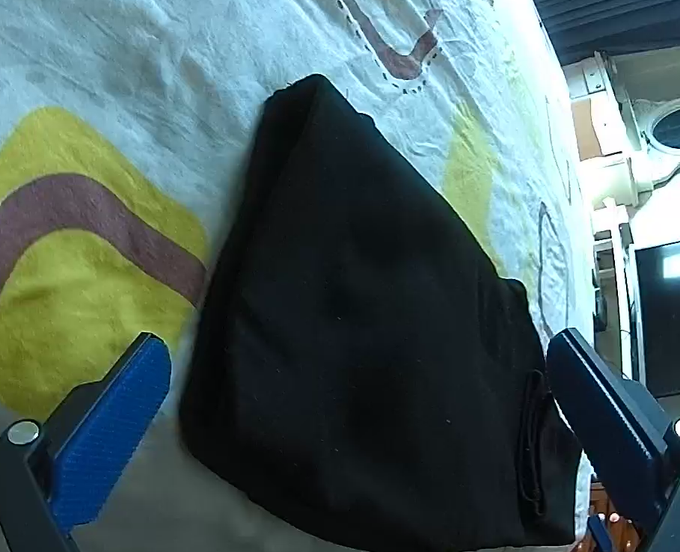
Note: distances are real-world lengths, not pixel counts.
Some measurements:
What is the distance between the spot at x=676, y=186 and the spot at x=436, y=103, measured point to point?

Somewhere around 279.0 cm.

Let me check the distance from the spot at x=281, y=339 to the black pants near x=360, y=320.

It's about 4.5 cm.

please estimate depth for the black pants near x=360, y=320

17.9 cm from the camera.

